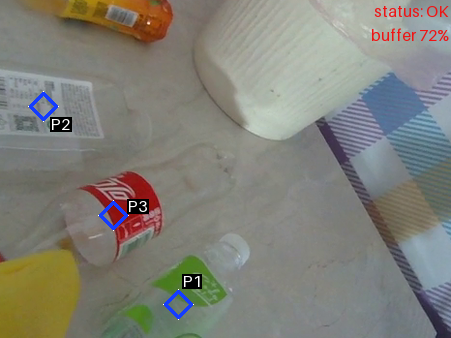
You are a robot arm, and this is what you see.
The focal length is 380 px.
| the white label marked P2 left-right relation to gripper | Left. |
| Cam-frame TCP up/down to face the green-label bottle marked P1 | Down. |
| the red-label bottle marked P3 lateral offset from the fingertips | Left: 11 cm. |
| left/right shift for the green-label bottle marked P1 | Left: 6 cm. |
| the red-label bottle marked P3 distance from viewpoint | 27 cm. |
